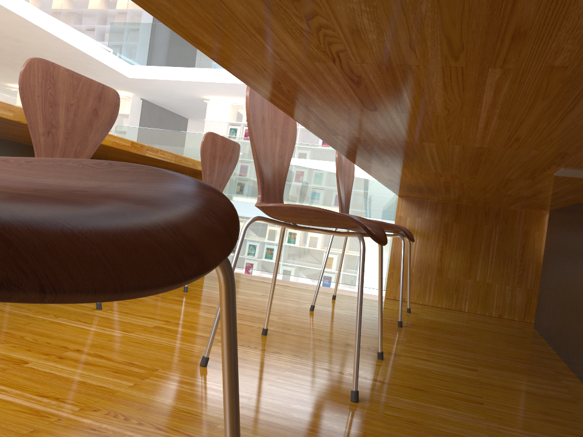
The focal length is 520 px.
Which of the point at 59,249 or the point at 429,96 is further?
the point at 429,96

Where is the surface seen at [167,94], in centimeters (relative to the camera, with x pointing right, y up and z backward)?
(-234, 233, -981)

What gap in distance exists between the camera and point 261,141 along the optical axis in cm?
133

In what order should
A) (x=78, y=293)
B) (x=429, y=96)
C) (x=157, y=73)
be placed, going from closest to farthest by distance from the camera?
(x=78, y=293) < (x=429, y=96) < (x=157, y=73)

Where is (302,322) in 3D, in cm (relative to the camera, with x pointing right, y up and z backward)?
(4, -38, -189)

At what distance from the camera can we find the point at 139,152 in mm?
2271

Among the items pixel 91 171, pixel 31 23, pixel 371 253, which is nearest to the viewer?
pixel 91 171

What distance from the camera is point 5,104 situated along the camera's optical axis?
62.5 inches

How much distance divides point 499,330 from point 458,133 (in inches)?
63.7

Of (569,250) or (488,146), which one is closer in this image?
(488,146)

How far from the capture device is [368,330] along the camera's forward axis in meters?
1.90

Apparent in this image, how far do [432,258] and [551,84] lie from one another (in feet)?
7.39

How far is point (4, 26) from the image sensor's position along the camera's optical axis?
23.8 ft

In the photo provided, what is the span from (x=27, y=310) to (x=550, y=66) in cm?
151

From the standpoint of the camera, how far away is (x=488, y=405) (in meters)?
1.21

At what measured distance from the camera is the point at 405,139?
1.04 metres

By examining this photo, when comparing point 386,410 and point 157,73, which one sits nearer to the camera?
point 386,410

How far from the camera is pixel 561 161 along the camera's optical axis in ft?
3.46

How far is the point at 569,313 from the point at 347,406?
111cm

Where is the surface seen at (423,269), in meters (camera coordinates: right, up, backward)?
(0.70, -0.27, -2.77)

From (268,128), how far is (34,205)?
1.20m

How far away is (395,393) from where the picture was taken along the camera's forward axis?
120 cm

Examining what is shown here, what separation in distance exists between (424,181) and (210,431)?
4.02 feet
